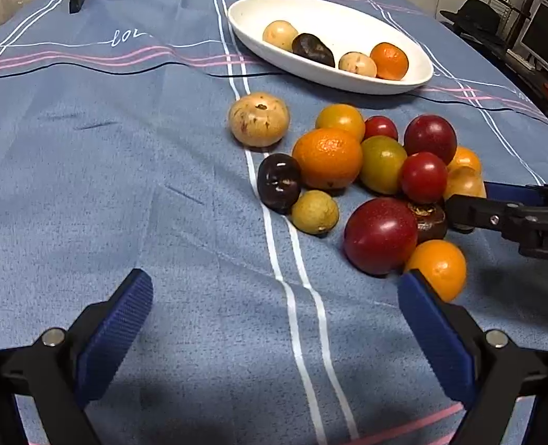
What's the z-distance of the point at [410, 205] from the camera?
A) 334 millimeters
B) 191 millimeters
B
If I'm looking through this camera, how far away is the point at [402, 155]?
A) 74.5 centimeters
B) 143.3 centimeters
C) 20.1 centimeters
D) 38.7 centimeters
C
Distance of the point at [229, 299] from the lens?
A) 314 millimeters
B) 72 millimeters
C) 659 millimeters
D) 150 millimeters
D
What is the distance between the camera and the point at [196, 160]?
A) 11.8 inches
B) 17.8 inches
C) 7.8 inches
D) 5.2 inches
C
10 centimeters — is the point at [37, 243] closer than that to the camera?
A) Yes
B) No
B
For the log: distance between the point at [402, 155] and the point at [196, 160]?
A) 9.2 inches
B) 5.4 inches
B
